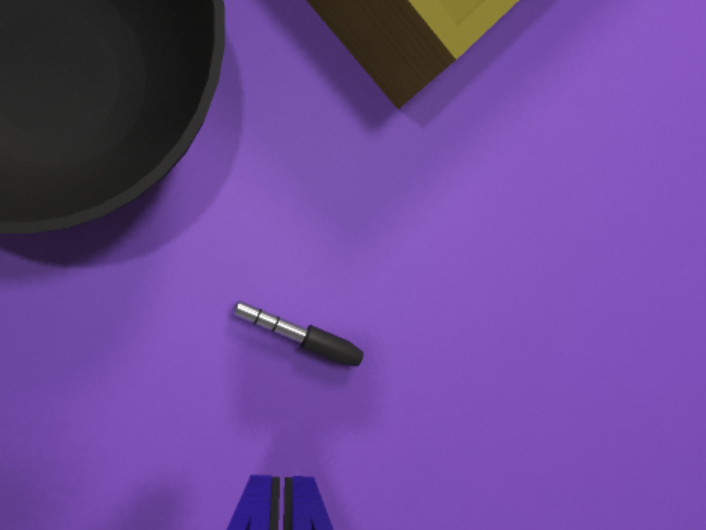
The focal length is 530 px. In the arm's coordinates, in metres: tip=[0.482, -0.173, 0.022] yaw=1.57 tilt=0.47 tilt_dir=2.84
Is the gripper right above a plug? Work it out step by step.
Plug: at (303, 335)
Where the gripper would land: (247, 383)
Error right in the picture ~ 0.020 m
Error up in the picture ~ 0.020 m
Picture right, in the arm's axes = (cos(yaw), sin(yaw)) = (cos(1.57), sin(1.57)) = (0.001, 1.000)
Picture up, in the arm's axes = (-sin(yaw), cos(yaw)) = (-1.000, 0.001)
Move = error right * picture right + error up * picture up = 0.020 * (0.001, 1.000) + 0.020 * (-1.000, 0.001) = (-0.020, 0.020) m
Goal = tip + move = (0.482, -0.173) + (-0.020, 0.020) = (0.462, -0.153) m
Distance to move = sqrt((-0.020)**2 + 0.020**2) = 0.028 m
Lined up (within 0.02 m)? 0.028 >= 0.02, so no
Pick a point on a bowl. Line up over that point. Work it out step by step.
Bowl: at (9, 74)
Where the gripper would land: (247, 383)
Error right in the picture ~ -0.087 m
Error up in the picture ~ 0.111 m
Picture right, in the arm's axes = (cos(yaw), sin(yaw)) = (cos(1.57), sin(1.57)) = (0.001, 1.000)
Picture up, in the arm's axes = (-sin(yaw), cos(yaw)) = (-1.000, 0.001)
Move = error right * picture right + error up * picture up = -0.087 * (0.001, 1.000) + 0.111 * (-1.000, 0.001) = (-0.111, -0.087) m
Goal = tip + move = (0.482, -0.173) + (-0.111, -0.087) = (0.371, -0.260) m
Distance to move = sqrt((-0.111)**2 + (-0.087)**2) = 0.141 m
Lined up to begin with (within 0.02 m)? 0.141 >= 0.02, so no
